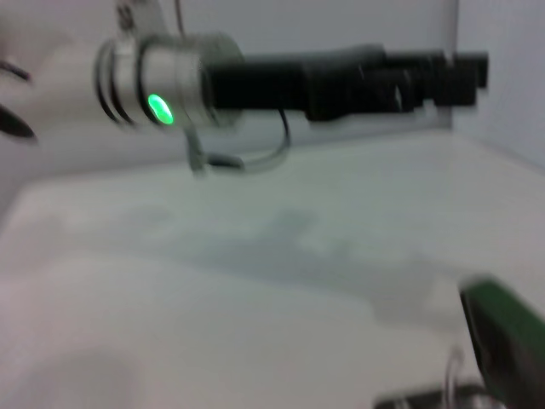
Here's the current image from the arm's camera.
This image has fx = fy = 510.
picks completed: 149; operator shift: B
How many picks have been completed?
149 picks
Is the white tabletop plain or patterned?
Plain, with soft shadows
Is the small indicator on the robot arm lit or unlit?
Lit
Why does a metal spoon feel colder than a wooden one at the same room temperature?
Metal conducts heat away from your hand faster than wood does.
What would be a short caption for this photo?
Robot arm over a white table
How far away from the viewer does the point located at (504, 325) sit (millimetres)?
225 millimetres
